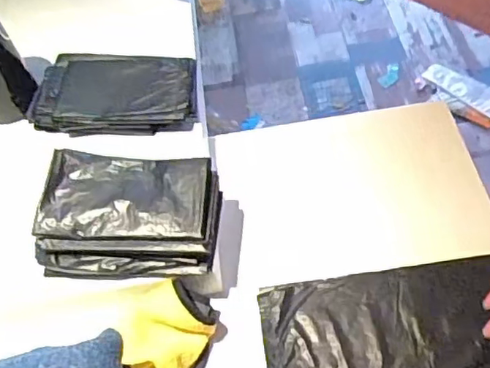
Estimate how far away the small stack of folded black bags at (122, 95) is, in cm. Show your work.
Endpoints: (34, 96), (196, 96)
Actual size ≈ 18.4 cm
Apparent size = 196 - 34 = 162 px
Focal length ≈ 550 px
Distance from the camera = focal length · actual size / apparent size = 550 · 18.4 / 162 = 62.5 cm
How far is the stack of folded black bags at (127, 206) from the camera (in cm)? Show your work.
Endpoints: (35, 213), (220, 213)
Actual size ≈ 17.1 cm
Apparent size = 220 - 35 = 185 px
Distance from the camera = focal length · actual size / apparent size = 550 · 17.1 / 185 = 50.8 cm
